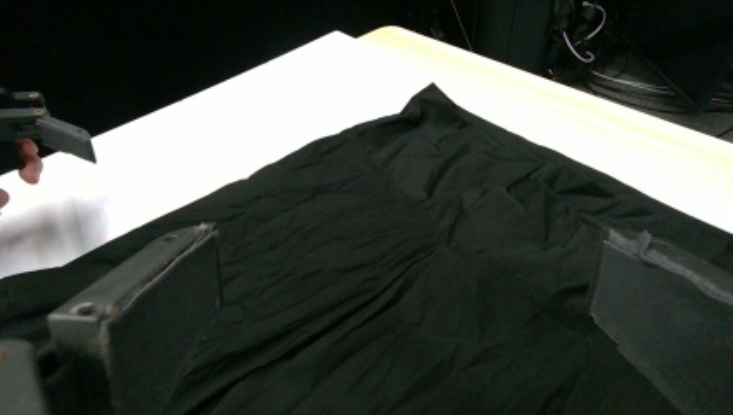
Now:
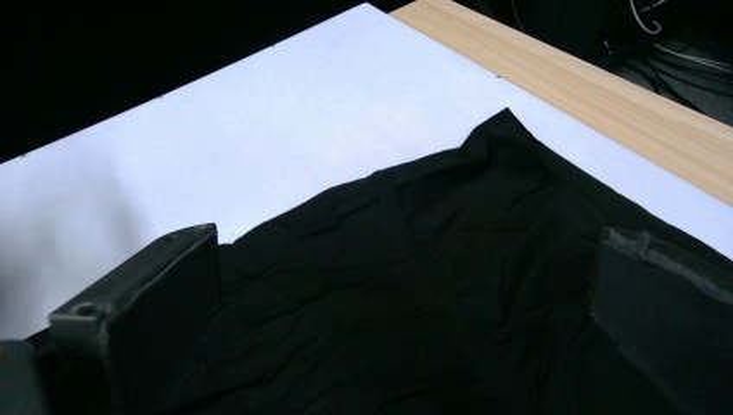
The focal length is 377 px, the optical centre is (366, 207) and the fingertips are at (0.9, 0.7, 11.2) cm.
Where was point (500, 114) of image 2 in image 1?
[428, 87]
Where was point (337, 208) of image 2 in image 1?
[320, 148]
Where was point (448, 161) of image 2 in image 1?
[394, 117]
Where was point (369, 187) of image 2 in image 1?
[339, 136]
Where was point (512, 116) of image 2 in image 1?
[436, 87]
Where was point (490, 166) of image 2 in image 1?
[422, 120]
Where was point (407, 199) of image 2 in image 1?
[366, 141]
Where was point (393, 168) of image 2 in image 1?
[356, 125]
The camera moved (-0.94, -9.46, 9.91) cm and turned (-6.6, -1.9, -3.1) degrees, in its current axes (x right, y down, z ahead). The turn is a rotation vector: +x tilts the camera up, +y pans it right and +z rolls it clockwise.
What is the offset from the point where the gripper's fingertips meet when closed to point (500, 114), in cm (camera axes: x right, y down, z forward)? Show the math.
Match in image 1: (428, 87)
Lens distortion: small
Without the rotation = (428, 87) rotated by (6.6, 1.9, 3.1) degrees = (452, 40)
Disparity in y = 40 - 114 = -74 px
Pixels from centre = 40 - 207 = -167 px
Depth = (focal length · move down - pixels from centre · move ahead) / disparity = (377 · (-9.46) - (-167) · 9.91) / (-74) = (-3566.42 - (-1654.97)) / (-74) = -1911.45 / (-74) = 25.8 cm
Right of the camera = (x - centre x) · depth / focal length = (500 - 366) · 25.8 / 377 = 9.2 cm
Down from the camera = (y - centre y) · depth / focal length = (114 - 207) · 25.8 / 377 = -6.4 cm
Offset = (right, down, depth) - fingertips = (9.2, -6.4, 25.8) - (0.9, 0.7, 11.2) = (8.3, -7.1, 14.6) cm
Between the fingers? no
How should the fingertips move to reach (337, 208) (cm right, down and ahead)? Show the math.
Match in image 1: (320, 148)
Lens distortion: small
Without the rotation = (320, 148) rotated by (6.6, 1.9, 3.1) degrees = (336, 101)
Disparity in y = 101 - 208 = -107 px
Pixels from centre = 101 - 207 = -106 px
Depth = (focal length · move down - pixels from centre · move ahead) / disparity = (377 · (-9.46) - (-106) · 9.91) / (-107) = (-3566.42 - (-1050.46)) / (-107) = -2515.96 / (-107) = 23.5 cm
Right of the camera = (x - centre x) · depth / focal length = (337 - 366) · 23.5 / 377 = -1.8 cm
Down from the camera = (y - centre y) · depth / focal length = (208 - 207) · 23.5 / 377 = 0.1 cm
Offset = (right, down, depth) - fingertips = (-1.8, 0.1, 23.5) - (0.9, 0.7, 11.2) = (-2.7, -0.6, 12.3) cm
Between the fingers? no
